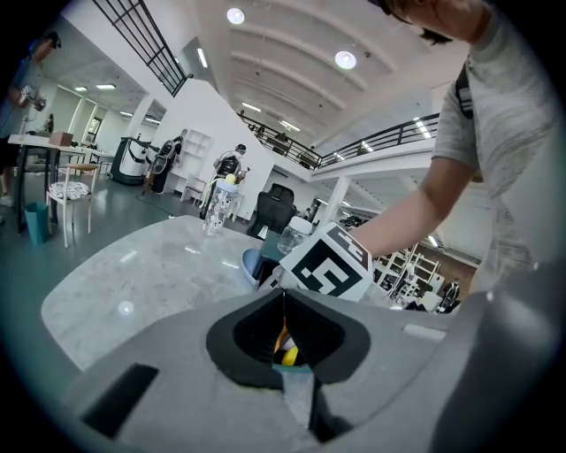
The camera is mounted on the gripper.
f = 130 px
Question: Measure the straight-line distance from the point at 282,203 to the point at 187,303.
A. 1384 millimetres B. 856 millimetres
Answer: A

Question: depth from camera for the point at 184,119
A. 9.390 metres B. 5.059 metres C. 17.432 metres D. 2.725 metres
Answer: D

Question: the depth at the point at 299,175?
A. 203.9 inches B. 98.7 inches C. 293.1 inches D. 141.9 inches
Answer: A

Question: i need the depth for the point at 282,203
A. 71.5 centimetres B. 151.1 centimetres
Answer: B

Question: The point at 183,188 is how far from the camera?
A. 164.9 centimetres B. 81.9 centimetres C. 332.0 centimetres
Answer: C

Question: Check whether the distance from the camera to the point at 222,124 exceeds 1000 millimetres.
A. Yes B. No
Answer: A

